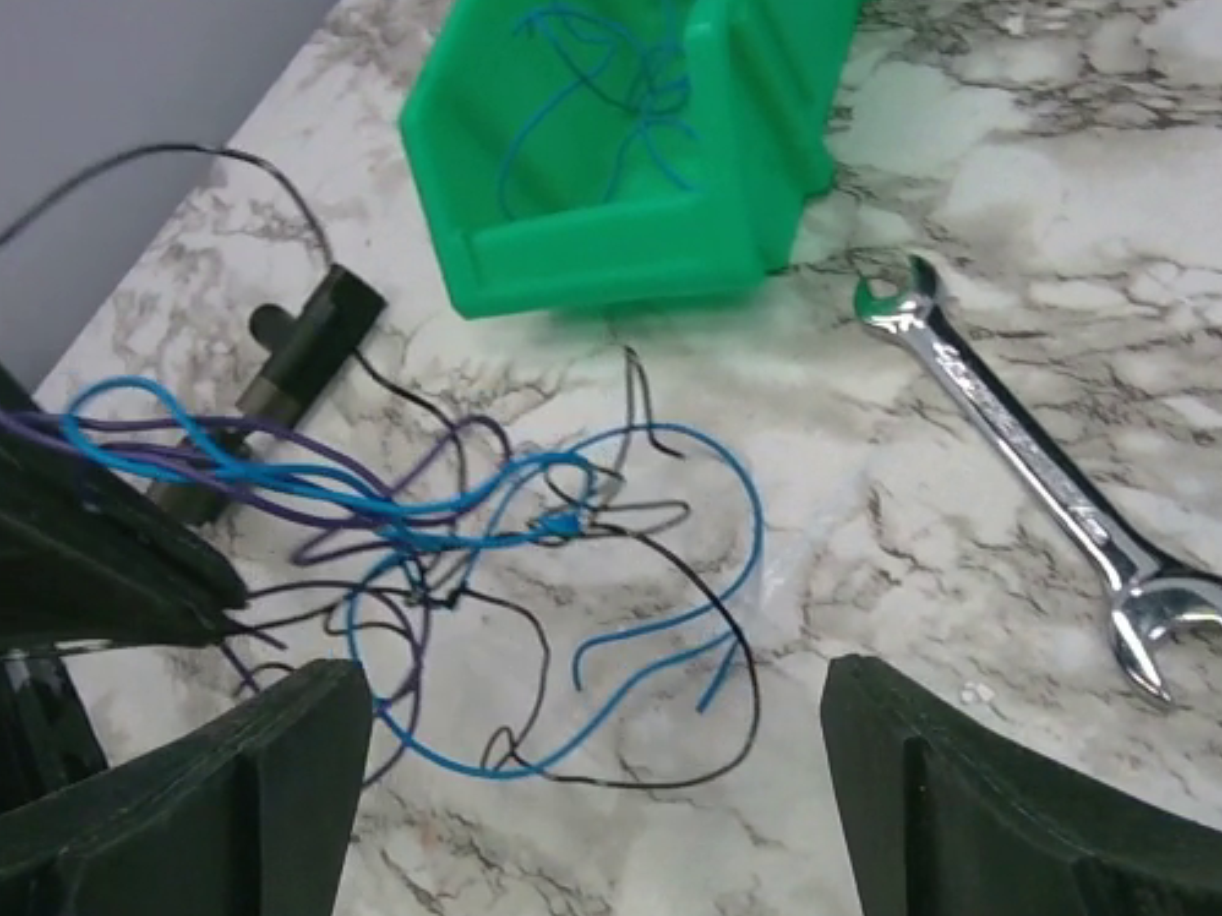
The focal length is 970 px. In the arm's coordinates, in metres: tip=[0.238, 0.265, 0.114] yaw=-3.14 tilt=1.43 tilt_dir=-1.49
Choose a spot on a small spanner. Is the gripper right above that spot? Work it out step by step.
Small spanner: pixel (1157, 593)
Spot straight below the gripper: (825, 831)
Error right in the picture ≈ 0.081 m
Error up in the picture ≈ 0.037 m
Picture right, in the arm's axes = (cos(yaw), sin(yaw)) = (cos(-3.14), sin(-3.14)) = (-1.000, -0.002)
Picture up, in the arm's axes = (-sin(yaw), cos(yaw)) = (0.002, -1.000)
Move = error right · picture right + error up · picture up = 0.081 · (-1.000, -0.002) + 0.037 · (0.002, -1.000) = (-0.081, -0.037) m
New position = tip + move = (0.238, 0.265) + (-0.081, -0.037) = (0.157, 0.228) m
Distance to move = √((-0.081)² + (-0.037)²) = 0.089 m
Lined up (within 0.02 m)? 0.089 ≥ 0.02, so no
